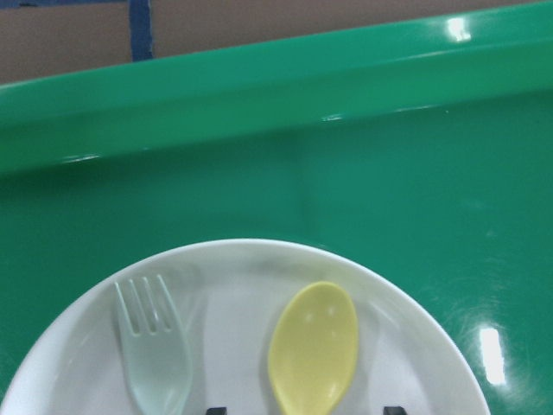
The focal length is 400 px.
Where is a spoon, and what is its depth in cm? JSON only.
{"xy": [315, 336], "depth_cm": 15.3}
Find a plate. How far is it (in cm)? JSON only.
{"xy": [231, 285], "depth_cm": 15.6}
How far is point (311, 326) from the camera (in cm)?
15.3
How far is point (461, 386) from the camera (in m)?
0.14
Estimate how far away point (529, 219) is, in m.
0.17
